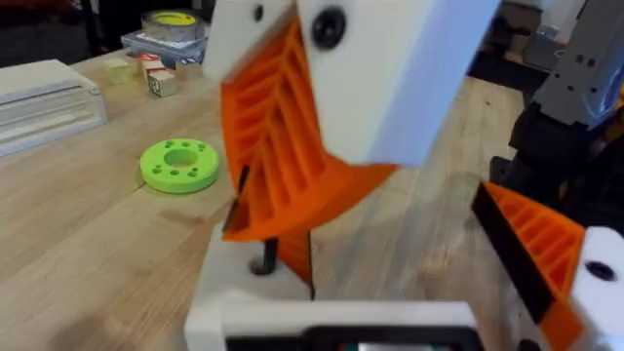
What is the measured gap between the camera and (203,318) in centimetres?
9.9

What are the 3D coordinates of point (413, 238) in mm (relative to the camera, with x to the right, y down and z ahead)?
(118, 67, 402)

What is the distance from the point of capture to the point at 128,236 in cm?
34.2

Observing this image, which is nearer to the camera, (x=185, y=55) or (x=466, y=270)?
(x=466, y=270)

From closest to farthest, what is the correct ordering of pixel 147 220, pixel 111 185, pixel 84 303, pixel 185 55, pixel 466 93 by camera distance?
pixel 84 303 < pixel 147 220 < pixel 111 185 < pixel 185 55 < pixel 466 93

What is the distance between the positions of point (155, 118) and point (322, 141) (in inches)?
18.68

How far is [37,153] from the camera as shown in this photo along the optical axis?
0.415 meters

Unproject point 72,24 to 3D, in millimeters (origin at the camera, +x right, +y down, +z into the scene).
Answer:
(-2041, -1330, 3060)

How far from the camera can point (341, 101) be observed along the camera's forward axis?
0.318 feet

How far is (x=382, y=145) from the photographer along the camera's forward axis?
0.310ft

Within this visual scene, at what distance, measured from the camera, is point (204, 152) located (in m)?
0.434

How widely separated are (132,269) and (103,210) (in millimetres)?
87

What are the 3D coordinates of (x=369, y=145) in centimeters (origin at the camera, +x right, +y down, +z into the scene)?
(1.6, -0.9, 9.3)

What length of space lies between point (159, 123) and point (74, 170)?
0.134 m

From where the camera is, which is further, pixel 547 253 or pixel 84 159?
pixel 84 159

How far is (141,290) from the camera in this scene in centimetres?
30.2

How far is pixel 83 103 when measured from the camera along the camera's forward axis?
46.2 centimetres

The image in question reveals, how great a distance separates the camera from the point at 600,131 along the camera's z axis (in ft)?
1.187

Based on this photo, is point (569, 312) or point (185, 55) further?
point (185, 55)

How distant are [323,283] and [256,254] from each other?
21.2cm

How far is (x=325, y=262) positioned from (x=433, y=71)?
28.6 centimetres

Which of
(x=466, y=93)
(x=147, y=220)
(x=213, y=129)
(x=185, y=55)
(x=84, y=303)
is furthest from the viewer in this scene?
(x=466, y=93)

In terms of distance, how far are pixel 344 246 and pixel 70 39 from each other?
10.919 ft
